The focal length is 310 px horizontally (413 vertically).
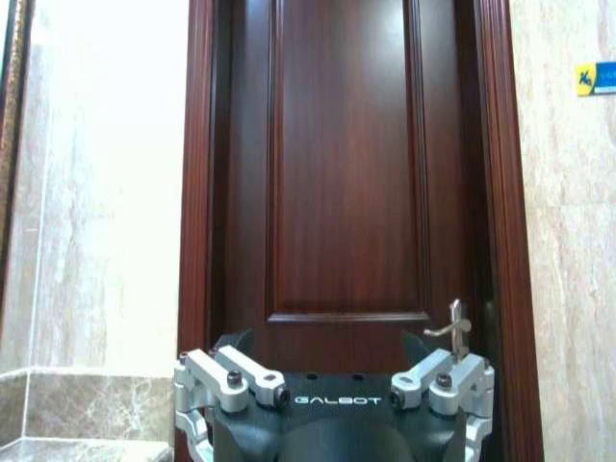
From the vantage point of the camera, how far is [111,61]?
862 millimetres

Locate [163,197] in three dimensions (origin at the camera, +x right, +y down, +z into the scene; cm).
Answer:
(-38.9, -7.4, 81.3)

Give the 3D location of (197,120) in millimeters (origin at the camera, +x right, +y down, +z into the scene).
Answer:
(-287, -216, 783)

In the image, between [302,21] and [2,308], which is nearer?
[2,308]

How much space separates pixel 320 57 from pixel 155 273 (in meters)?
0.638

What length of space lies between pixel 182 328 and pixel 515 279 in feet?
2.518

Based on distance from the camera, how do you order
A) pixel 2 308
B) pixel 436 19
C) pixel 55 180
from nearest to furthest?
pixel 2 308 → pixel 55 180 → pixel 436 19

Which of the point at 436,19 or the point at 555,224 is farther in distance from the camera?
the point at 436,19

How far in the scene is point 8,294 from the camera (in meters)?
0.737

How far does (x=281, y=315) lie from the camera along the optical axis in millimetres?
834

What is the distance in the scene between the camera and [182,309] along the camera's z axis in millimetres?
726

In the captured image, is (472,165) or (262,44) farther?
(262,44)

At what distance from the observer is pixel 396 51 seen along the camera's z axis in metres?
0.898

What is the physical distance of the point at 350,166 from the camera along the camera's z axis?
872mm

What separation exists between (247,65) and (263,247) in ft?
1.337

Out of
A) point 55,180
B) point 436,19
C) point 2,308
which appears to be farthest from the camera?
point 436,19

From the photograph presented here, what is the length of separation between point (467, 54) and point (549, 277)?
47.8 cm

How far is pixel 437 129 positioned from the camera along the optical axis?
0.866 metres

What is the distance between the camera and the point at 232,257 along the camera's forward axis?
853 mm

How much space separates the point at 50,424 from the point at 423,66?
1.194 meters

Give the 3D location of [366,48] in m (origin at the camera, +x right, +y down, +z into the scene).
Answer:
(0.157, -0.407, 0.905)

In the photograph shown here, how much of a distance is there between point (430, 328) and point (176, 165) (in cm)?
73.8

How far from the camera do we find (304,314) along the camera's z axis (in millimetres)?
831
